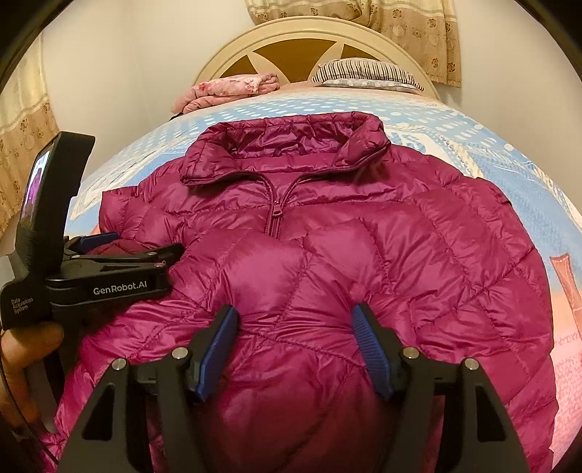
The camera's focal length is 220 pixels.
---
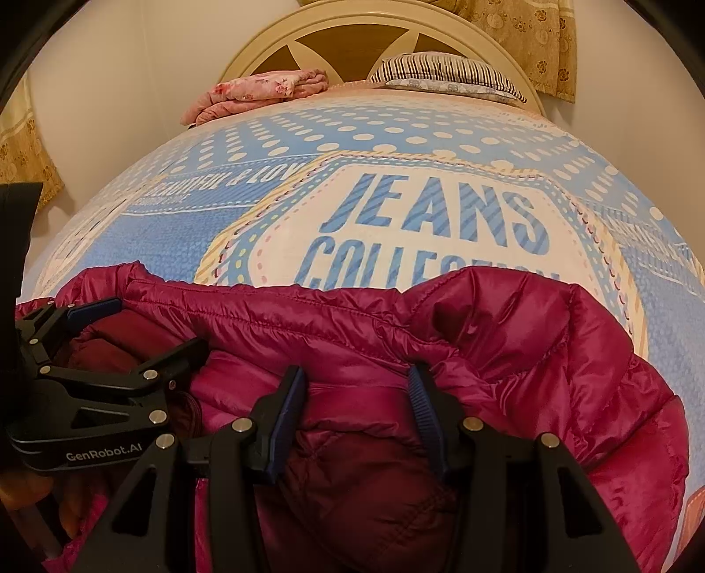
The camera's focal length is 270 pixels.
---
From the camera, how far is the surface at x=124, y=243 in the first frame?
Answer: 6.4 inches.
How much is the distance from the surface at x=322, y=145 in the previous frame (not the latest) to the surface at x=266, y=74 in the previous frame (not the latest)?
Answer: 46.7 inches.
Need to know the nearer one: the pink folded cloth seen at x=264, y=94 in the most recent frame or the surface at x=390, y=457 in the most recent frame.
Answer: The surface at x=390, y=457 in the most recent frame.
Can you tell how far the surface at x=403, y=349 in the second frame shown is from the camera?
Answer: 4.6 inches.
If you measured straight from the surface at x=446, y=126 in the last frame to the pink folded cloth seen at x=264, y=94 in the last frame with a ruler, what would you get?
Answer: 28.9 inches.
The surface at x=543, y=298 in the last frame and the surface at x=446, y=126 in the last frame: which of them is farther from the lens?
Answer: The surface at x=446, y=126 in the last frame.
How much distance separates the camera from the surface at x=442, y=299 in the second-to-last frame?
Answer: 3.9 inches.
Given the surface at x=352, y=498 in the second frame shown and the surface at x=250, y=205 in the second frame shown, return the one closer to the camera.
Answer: The surface at x=352, y=498 in the second frame shown.
